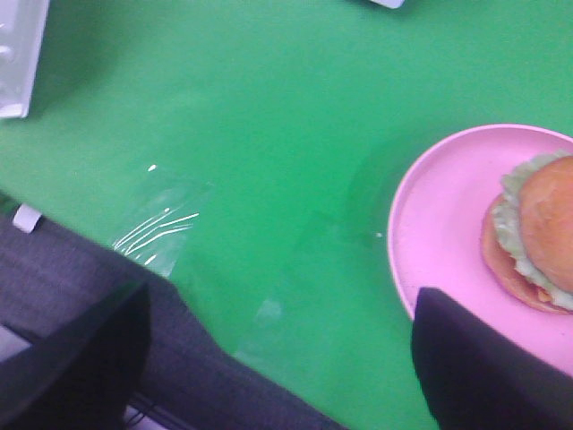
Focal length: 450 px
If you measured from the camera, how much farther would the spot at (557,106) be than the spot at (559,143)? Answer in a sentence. The spot at (557,106) is more remote from the camera than the spot at (559,143) by 6.8 centimetres.
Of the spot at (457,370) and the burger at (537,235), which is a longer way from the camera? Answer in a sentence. Comparing the spot at (457,370) with the burger at (537,235), the object at greater depth is the burger at (537,235).
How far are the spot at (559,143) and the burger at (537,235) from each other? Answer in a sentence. Measured point to point, the spot at (559,143) and the burger at (537,235) are 9.8 centimetres apart.
